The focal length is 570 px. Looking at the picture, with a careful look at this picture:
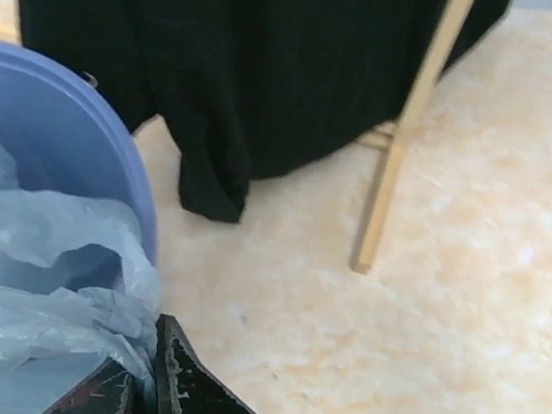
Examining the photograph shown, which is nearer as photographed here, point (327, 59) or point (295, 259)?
point (327, 59)

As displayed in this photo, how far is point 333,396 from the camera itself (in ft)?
1.56

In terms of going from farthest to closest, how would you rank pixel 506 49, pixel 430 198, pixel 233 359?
pixel 506 49, pixel 430 198, pixel 233 359

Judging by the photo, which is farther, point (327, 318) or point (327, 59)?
point (327, 318)

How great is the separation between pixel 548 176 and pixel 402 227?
0.15 m

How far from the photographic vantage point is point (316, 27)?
38.6 cm

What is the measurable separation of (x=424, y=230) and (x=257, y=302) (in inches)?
6.63

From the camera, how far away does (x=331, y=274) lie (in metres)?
0.53

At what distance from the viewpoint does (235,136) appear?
379 mm

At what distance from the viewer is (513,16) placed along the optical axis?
26.86 inches

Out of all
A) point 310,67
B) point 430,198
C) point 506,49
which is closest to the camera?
point 310,67

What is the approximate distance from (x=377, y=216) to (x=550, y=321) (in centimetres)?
16.4

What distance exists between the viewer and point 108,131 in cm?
26.0

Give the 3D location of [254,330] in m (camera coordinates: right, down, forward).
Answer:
(-0.020, 0.108, 0.496)

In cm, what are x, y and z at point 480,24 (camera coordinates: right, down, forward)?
(16.9, -15.4, 53.5)

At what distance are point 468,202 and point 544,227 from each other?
6.7cm

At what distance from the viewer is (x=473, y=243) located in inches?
21.63

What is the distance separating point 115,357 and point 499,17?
0.53m

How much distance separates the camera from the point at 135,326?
0.12m

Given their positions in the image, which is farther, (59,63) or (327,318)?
(327,318)

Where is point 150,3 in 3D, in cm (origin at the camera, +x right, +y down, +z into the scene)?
(-6.1, -9.9, 27.6)

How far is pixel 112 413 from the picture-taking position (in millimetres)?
78

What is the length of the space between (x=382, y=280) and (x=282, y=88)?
0.21 meters
